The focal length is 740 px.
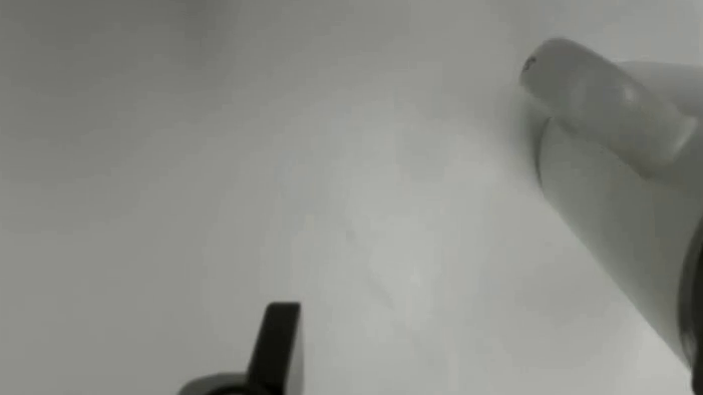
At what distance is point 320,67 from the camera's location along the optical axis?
26.4 centimetres

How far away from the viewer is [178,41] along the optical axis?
0.843ft

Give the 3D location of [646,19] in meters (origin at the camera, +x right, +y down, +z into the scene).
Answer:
(0.106, -0.064, 0.268)

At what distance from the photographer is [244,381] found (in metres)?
0.124

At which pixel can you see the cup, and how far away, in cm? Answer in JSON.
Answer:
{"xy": [628, 210], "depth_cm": 19.1}

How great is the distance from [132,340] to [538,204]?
0.552ft

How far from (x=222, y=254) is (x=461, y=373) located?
11.3cm

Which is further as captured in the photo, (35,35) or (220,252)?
(220,252)

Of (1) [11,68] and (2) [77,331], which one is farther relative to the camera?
(2) [77,331]

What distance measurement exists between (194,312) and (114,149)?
0.070m

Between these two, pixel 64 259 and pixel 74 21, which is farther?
pixel 64 259

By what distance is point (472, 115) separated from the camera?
0.274 metres

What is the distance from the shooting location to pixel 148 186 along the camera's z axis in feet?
0.892

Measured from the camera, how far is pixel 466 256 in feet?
0.954

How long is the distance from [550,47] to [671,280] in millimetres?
64

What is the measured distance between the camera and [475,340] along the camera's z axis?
0.993 feet

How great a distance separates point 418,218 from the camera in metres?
0.284

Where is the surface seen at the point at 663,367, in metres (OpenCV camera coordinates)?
(0.136, 0.074, 0.315)
